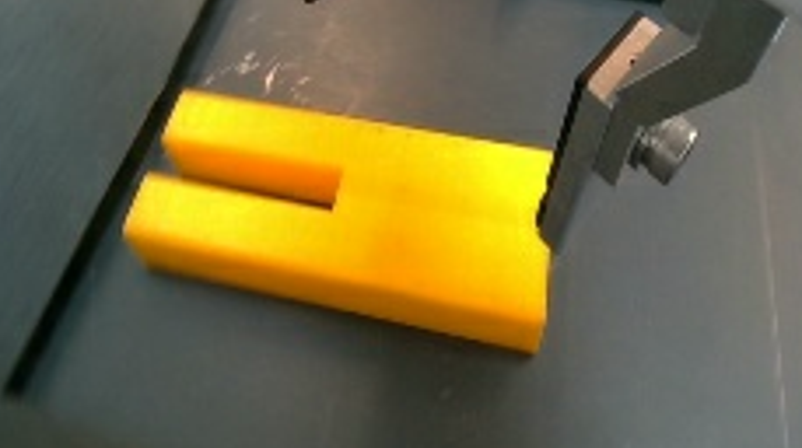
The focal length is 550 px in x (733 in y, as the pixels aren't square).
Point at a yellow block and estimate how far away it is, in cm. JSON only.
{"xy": [415, 229], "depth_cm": 18.9}
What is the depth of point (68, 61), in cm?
21.7
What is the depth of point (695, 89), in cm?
9.0
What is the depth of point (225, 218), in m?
0.196
